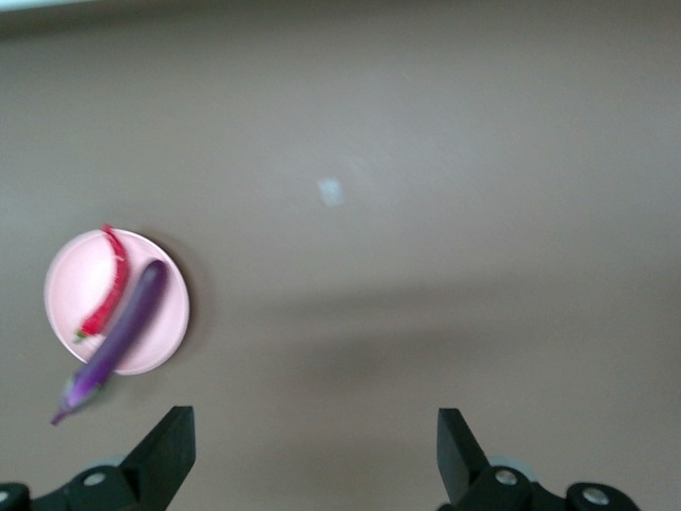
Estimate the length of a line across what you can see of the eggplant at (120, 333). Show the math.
Real size ≈ 24.4 cm
Edges: (64, 417), (166, 266)
Size in the image = √((166 - 64)² + (417 - 266)²) = 182 px
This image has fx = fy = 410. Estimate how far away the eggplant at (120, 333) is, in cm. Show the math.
Distance from the camera = focal length · real size / size in the image = 410 · 24.4 / 182 = 55.0 cm
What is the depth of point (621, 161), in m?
0.51
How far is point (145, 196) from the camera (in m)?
0.56
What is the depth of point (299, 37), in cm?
52.9
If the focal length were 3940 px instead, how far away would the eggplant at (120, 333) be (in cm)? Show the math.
Distance from the camera = focal length · real size / size in the image = 3940 · 24.4 / 182 = 528.2 cm
